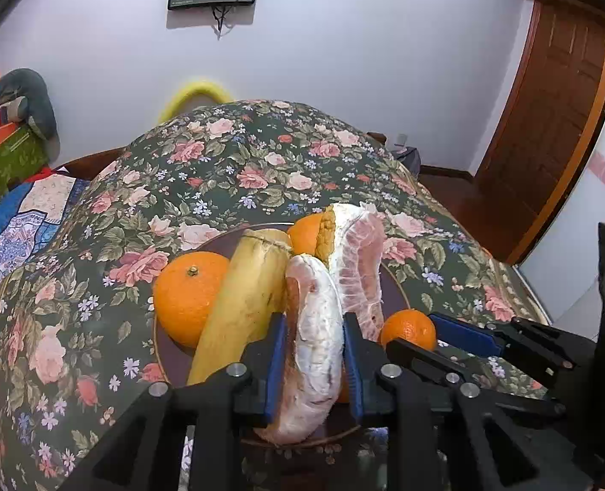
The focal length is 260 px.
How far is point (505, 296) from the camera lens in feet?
0.858

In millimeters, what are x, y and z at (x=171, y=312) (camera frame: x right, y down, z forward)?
(-79, 39, 139)

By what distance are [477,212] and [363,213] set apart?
1.915m

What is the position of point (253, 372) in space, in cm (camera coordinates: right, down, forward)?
(-1.6, 4.1, 7.7)

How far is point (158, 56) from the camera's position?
861 mm

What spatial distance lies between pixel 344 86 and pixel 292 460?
1.539 metres

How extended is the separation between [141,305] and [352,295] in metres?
0.164

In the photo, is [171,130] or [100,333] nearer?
[100,333]

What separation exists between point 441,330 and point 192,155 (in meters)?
0.431

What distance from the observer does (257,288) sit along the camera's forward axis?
121 millimetres

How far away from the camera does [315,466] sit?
116mm

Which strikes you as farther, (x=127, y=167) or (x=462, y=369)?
(x=127, y=167)

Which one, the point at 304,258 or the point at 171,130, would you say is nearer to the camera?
the point at 304,258

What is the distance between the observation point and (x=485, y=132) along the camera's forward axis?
163.8 centimetres

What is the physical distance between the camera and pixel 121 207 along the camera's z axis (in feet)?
1.029

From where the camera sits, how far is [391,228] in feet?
1.033

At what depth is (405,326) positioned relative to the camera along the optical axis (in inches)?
5.70

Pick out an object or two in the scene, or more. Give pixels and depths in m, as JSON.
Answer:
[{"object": "floral tablecloth", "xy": [229, 176], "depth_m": 0.361}, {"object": "peeled pomelo segment", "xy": [315, 355], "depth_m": 0.098}, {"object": "plate", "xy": [389, 278], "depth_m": 0.215}]
